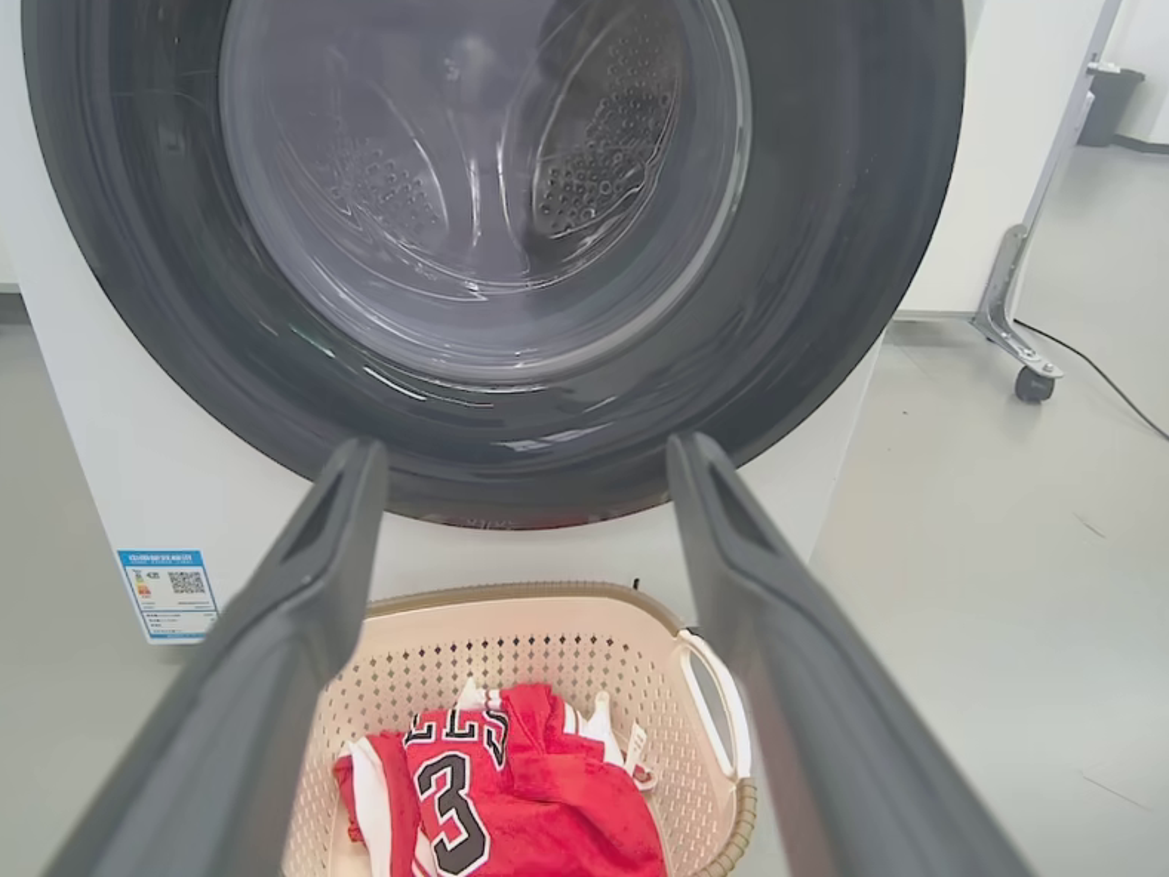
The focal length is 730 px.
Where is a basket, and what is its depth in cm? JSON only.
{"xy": [583, 637], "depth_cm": 55.6}
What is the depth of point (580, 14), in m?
0.41
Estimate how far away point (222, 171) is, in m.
0.43
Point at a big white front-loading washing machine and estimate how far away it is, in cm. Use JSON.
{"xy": [464, 94], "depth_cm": 44.9}
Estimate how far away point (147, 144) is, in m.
0.40
